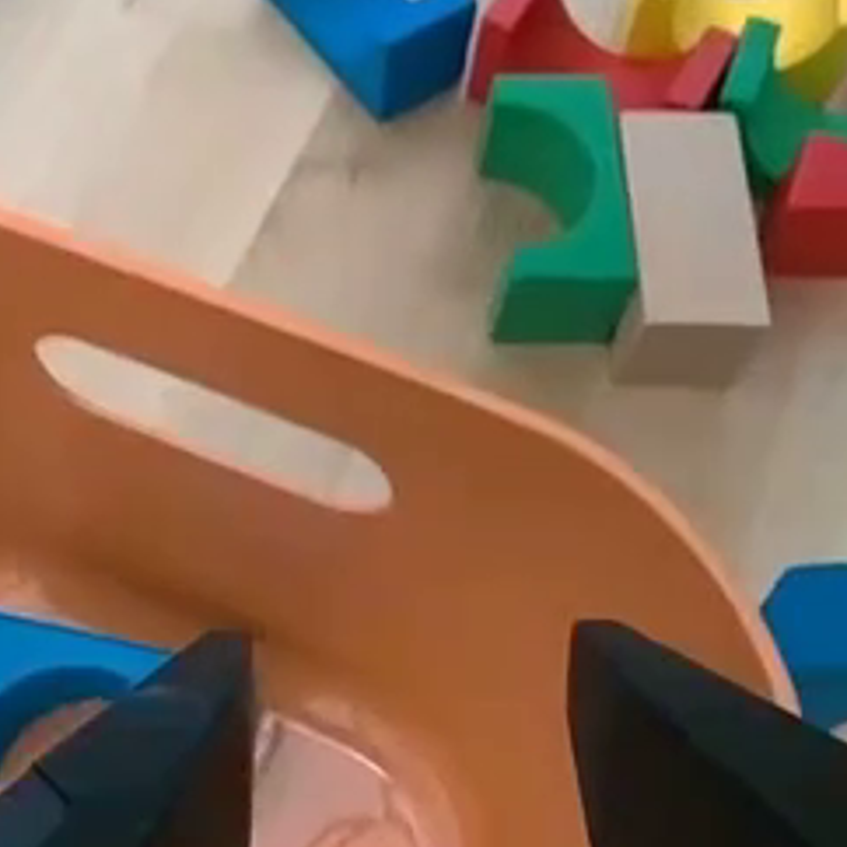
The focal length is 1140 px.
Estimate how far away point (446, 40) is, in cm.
30.0
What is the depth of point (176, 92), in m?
0.315
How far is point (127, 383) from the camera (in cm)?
28.0
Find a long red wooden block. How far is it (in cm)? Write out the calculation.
Pixel: (533, 43)
Edges: (484, 15), (698, 110)
Apparent span = √((698 - 484)² + (110 - 15)²) = 234 px
Actual span ≈ 6.0 cm
Depth = focal length · actual span / apparent span = 1140 · 6.0 / 234 = 29.2 cm
